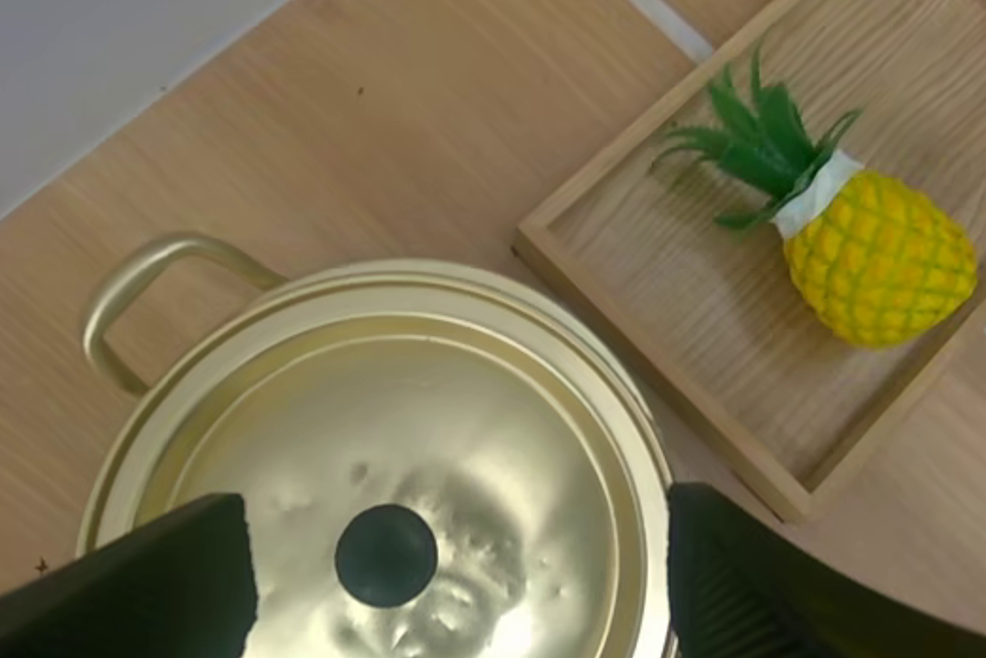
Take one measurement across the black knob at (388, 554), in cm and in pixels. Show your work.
Real size ≈ 2.7 cm
Endpoints: (349, 594), (423, 520)
Apparent size = √((423 - 349)² + (594 - 520)²) = 105 px
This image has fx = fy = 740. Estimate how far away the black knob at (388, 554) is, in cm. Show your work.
Distance from the camera = focal length × real size / apparent size = 740 × 2.7 / 105 = 19.0 cm
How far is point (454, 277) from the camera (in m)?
0.229
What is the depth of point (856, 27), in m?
0.335
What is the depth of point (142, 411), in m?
0.206
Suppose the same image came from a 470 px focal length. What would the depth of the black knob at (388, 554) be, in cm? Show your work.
Distance from the camera = focal length × real size / apparent size = 470 × 2.7 / 105 = 12.1 cm
